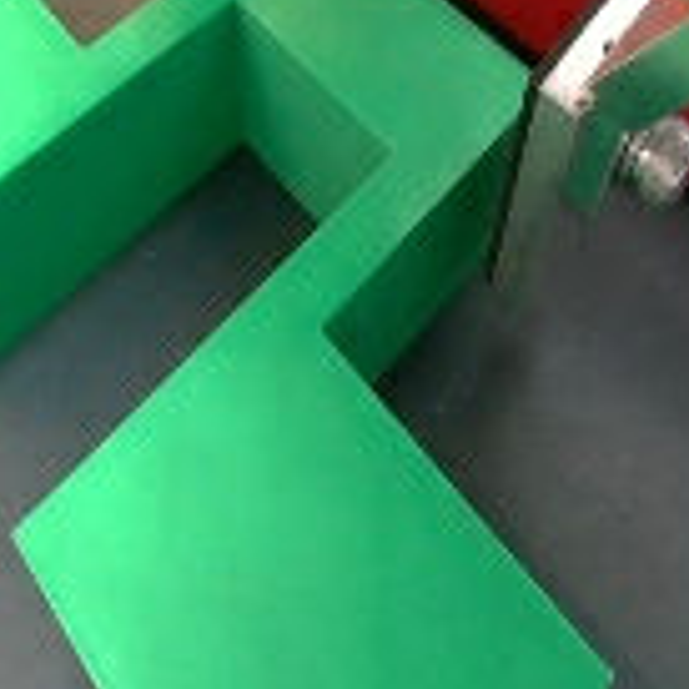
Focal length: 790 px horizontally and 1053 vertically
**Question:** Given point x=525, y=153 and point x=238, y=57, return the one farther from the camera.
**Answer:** point x=238, y=57

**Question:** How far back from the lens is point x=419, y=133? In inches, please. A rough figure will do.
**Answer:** 5in

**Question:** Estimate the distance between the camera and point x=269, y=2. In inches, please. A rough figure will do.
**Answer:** 6in

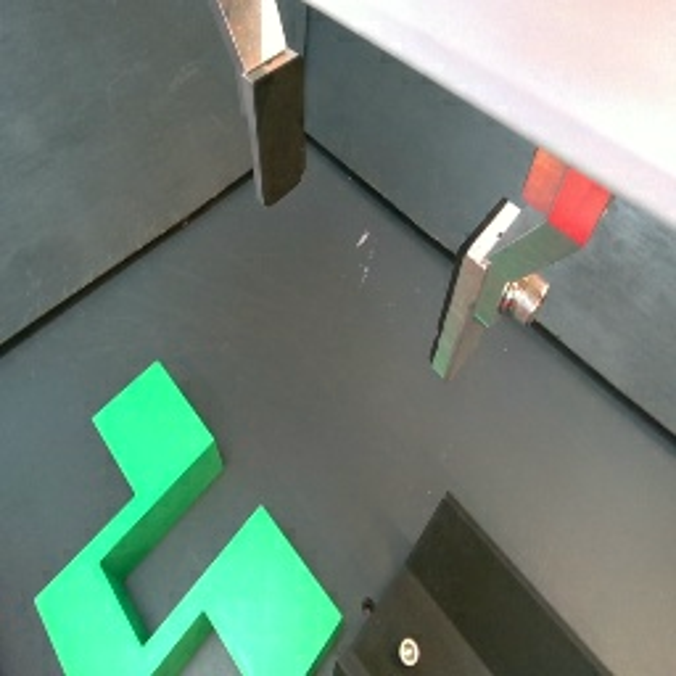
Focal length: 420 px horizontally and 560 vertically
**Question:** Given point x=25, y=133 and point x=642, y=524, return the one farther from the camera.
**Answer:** point x=25, y=133

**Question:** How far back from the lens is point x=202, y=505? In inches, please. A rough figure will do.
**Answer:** 10in

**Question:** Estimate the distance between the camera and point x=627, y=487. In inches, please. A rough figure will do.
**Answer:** 10in

